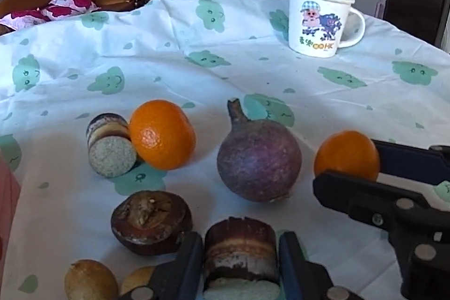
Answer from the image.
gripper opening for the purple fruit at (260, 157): 4 cm
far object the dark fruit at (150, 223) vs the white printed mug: The white printed mug
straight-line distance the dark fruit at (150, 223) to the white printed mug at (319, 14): 34 cm
